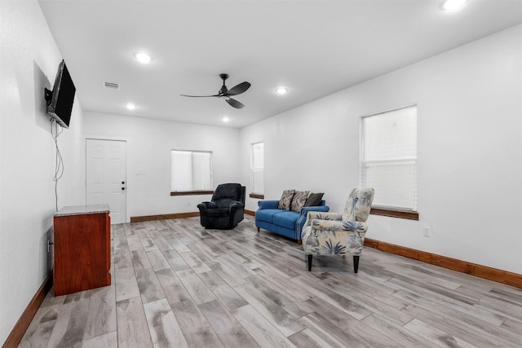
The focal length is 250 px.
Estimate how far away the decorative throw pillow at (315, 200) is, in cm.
448.8
